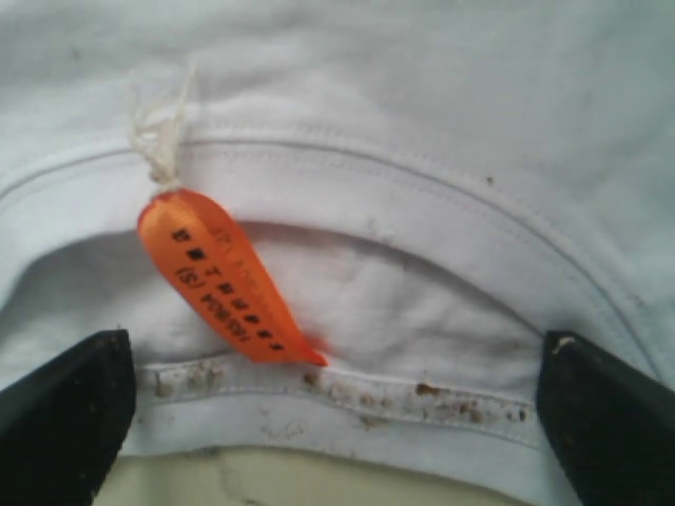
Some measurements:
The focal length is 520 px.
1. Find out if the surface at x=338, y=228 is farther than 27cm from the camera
No.
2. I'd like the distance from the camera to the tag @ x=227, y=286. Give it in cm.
10.3cm.
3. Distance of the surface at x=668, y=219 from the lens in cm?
11.3cm.
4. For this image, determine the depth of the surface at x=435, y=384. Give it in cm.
12.3cm.
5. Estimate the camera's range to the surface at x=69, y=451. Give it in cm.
9.3cm.
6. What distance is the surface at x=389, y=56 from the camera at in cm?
10.9cm.
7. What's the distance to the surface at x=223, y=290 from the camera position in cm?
10.3cm.
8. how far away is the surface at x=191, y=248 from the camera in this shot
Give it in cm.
9.7cm.
